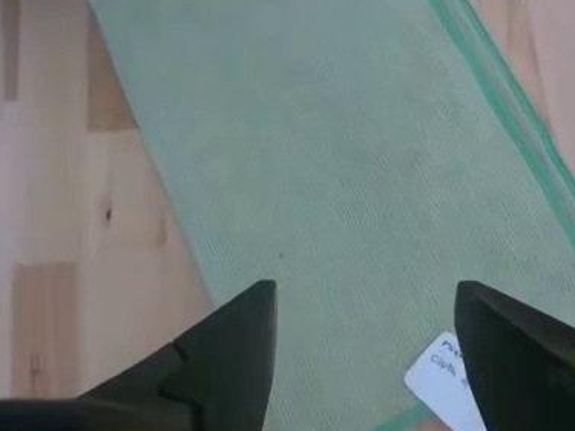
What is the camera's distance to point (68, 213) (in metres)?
0.292

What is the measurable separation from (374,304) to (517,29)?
17.8cm

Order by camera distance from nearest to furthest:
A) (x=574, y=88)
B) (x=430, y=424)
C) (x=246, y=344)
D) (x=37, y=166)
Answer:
1. (x=246, y=344)
2. (x=430, y=424)
3. (x=574, y=88)
4. (x=37, y=166)

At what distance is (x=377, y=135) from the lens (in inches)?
10.97

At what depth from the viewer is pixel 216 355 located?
0.234ft

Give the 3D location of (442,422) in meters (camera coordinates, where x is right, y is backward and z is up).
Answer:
(0.079, -0.248, -0.105)

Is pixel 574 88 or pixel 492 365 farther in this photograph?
pixel 574 88

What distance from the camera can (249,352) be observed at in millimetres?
80

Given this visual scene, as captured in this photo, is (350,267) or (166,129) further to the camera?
(166,129)

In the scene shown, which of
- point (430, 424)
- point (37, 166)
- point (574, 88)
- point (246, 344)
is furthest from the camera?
point (37, 166)

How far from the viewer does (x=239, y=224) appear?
27.9 centimetres

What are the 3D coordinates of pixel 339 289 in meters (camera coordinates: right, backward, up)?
(0.028, -0.266, -0.039)

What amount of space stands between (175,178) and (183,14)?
0.103 m

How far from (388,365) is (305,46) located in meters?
0.186

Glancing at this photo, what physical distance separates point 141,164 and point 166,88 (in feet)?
0.158

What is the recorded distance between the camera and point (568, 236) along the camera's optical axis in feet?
0.841

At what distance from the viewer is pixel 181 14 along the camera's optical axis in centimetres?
30.6

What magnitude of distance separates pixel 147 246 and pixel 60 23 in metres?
0.152

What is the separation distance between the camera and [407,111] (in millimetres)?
279

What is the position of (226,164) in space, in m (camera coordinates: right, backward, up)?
(-0.034, -0.286, 0.029)

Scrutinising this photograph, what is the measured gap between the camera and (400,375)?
10.03 inches

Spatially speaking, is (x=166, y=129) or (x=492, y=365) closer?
(x=492, y=365)

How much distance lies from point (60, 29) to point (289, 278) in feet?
0.684
